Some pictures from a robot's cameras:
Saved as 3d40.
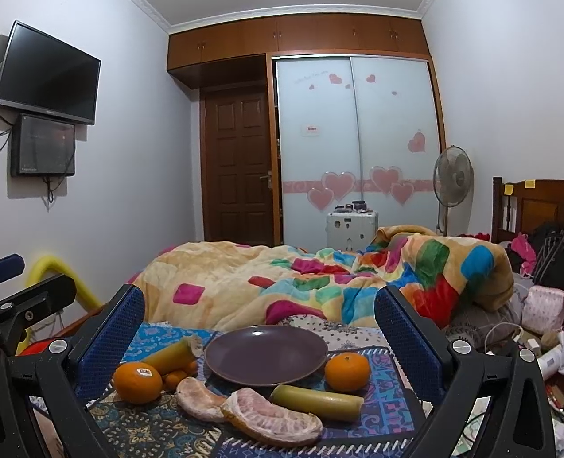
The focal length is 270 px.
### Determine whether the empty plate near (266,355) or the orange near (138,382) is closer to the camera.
orange

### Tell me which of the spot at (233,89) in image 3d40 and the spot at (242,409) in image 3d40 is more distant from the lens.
spot at (233,89) in image 3d40

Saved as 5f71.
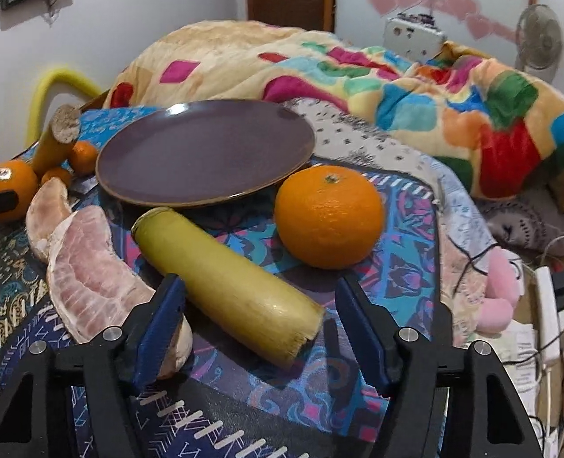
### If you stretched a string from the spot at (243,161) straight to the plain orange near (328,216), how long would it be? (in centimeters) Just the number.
11.2

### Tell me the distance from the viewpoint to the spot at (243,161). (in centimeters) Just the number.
21.7

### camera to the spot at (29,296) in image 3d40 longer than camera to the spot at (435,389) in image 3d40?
yes

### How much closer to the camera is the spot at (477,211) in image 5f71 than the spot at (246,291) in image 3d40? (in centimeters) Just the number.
41.7

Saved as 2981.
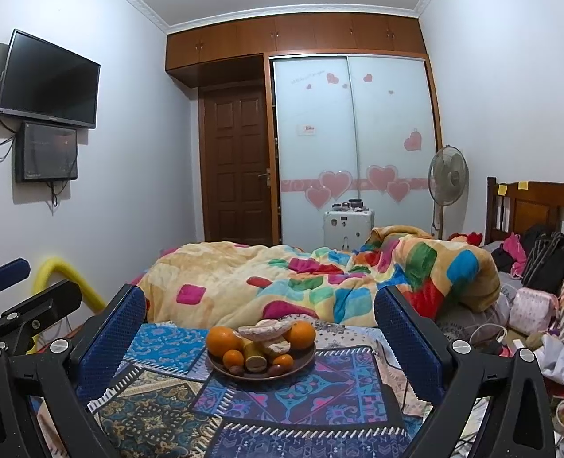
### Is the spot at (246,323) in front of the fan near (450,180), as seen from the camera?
yes

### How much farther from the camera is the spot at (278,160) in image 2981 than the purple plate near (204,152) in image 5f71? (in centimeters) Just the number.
207.9

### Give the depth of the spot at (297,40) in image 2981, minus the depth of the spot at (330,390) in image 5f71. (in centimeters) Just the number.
193.3

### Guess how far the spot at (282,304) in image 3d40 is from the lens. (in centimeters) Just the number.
66.3

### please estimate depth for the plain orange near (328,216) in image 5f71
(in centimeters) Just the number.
13.2

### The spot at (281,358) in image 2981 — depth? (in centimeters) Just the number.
40.6

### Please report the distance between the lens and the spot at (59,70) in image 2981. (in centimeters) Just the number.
89.3

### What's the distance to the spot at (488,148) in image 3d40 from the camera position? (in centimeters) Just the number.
138.8

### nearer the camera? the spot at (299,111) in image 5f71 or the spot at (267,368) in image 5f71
spot at (267,368) in image 5f71

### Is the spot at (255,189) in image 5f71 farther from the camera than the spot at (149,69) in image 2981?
no

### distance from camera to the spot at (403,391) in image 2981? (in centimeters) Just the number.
34.6

